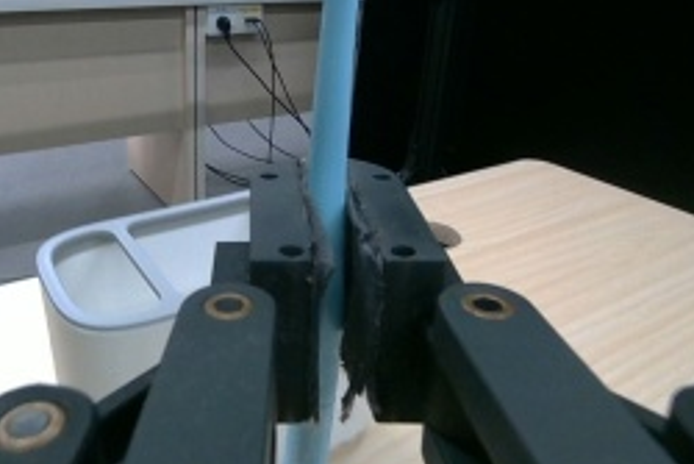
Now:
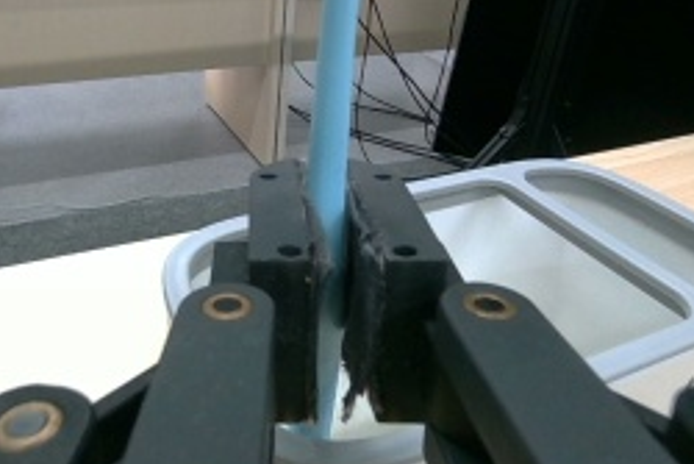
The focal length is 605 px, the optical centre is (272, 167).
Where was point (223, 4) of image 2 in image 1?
[137, 76]
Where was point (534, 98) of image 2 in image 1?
[421, 145]
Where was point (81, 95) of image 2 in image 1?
[5, 169]
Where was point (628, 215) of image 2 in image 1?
hidden
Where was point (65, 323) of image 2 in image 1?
out of view
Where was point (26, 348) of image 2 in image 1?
out of view
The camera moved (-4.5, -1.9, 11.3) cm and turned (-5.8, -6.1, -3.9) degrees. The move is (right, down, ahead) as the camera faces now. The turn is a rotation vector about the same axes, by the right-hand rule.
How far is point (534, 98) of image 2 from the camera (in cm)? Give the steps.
Same point in image 1: (421, 145)
Lens distortion: small
With the camera's turn undone = (421, 145) rotated by (5.8, 6.1, 3.9) degrees = (496, 94)
Parallax in x = 496 - 534 = -38 px
Pixels from centre = 496 - 272 = 224 px
Depth = (focal length × move right - pixels from centre × move ahead) / parallax = (605 × (-4.5) - 224 × 11.3) / (-38) = (-2722.5 - 2531.2) / (-38) = -5253.7 / (-38) = 138.3 cm
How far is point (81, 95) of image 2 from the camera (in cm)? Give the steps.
Same point in image 1: (5, 169)
Lens distortion: small
With the camera's turn undone = (5, 169) rotated by (5.8, 6.1, 3.9) degrees = (80, 93)
Parallax in y = 93 - 95 = -2 px, too small to triangulate
Depth by eye ≈ 220.3 cm
